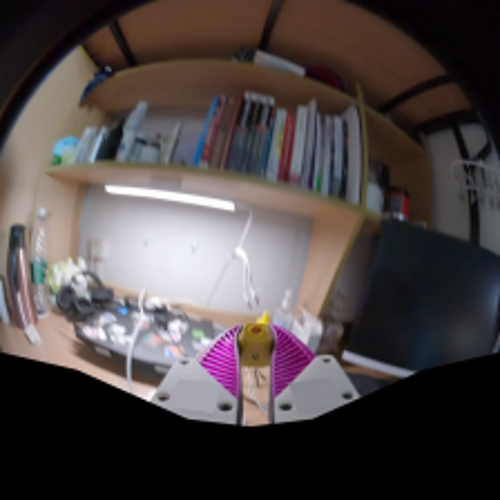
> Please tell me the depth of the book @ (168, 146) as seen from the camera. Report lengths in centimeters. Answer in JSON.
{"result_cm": 37.1}
